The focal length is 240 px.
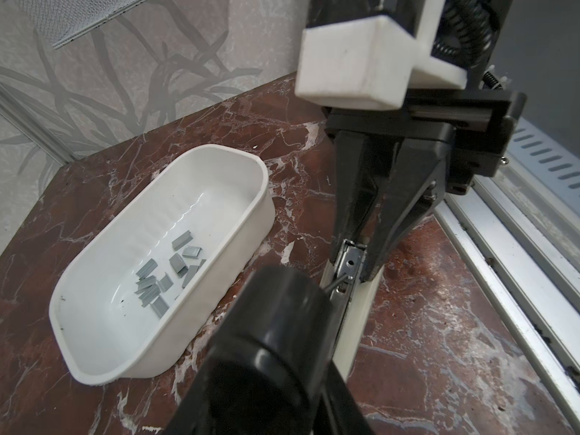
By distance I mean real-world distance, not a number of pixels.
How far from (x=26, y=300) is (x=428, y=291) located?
53.0cm

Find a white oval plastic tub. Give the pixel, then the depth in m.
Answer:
(246, 233), 0.240 m

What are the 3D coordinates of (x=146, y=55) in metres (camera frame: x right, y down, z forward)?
(-0.319, -0.335, 0.511)

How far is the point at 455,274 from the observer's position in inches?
8.64

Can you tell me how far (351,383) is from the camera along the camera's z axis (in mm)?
192

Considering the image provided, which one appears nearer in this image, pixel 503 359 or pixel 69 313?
pixel 503 359

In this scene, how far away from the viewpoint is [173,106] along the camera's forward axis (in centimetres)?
59.5

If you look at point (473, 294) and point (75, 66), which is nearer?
point (473, 294)

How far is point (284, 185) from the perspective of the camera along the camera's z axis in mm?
331

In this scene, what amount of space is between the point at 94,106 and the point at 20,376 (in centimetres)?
55.1

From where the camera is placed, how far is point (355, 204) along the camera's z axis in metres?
0.158

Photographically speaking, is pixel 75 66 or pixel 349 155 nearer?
pixel 349 155

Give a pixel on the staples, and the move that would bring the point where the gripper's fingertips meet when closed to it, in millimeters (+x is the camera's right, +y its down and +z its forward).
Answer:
(164,278), offset (-147, 20, 195)

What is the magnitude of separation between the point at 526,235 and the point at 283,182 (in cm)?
24.4

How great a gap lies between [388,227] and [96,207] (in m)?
0.507

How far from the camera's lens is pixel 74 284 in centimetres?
24.9

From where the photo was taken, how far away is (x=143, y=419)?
0.209m

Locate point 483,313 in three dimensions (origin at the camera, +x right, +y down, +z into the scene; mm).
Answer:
(146, 68, 200)

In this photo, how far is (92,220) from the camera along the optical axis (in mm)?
407
